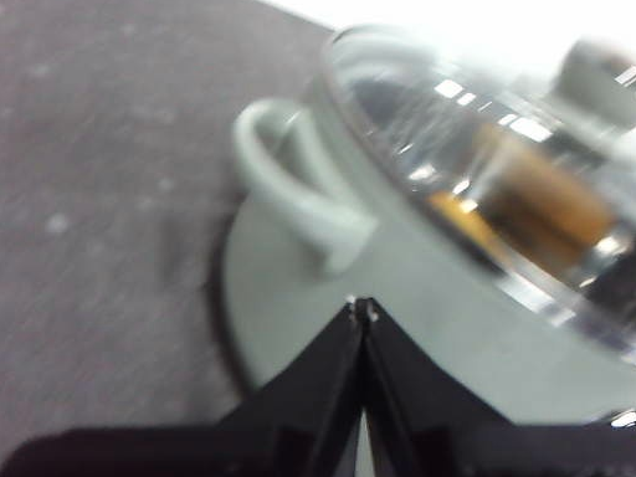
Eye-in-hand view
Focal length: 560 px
fingertip approach offset of the lid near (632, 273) (inches): 7.1
left or right from the fingertips to the lid: right
